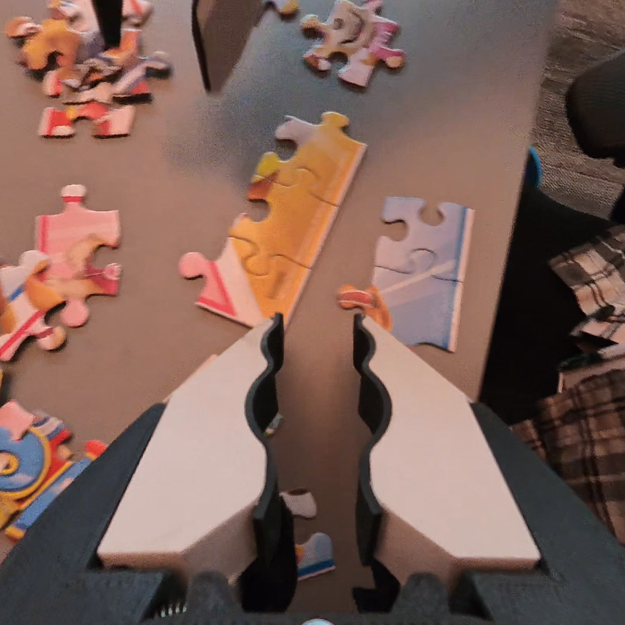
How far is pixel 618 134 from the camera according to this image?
1.039ft

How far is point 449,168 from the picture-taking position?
195 mm

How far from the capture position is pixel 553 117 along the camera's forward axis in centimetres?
106.8

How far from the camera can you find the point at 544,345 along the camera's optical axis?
0.962ft

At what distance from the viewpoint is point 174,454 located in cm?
7.8

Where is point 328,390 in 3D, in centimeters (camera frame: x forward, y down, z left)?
(16.4, 3.4, -0.7)

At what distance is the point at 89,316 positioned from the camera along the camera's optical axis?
173 millimetres

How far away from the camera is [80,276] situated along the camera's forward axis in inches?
7.01

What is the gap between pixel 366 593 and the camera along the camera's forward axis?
0.462ft

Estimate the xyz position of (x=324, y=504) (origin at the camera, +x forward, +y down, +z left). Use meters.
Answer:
(0.150, 0.077, -0.005)

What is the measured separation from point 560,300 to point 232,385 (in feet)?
0.968

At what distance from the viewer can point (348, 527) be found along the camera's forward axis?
0.148 meters

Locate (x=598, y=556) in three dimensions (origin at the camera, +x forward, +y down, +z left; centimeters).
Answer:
(5.7, 3.8, -4.4)
